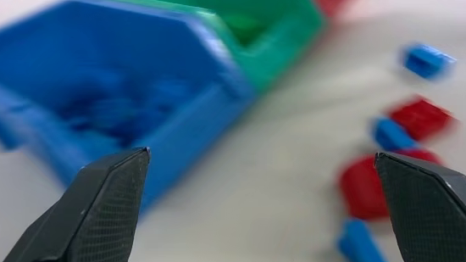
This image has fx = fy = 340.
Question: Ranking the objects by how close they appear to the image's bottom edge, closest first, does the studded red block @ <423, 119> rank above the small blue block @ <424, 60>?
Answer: Yes.

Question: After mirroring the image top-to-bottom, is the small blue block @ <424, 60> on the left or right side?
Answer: Right.

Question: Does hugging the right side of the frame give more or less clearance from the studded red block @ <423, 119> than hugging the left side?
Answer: Less.

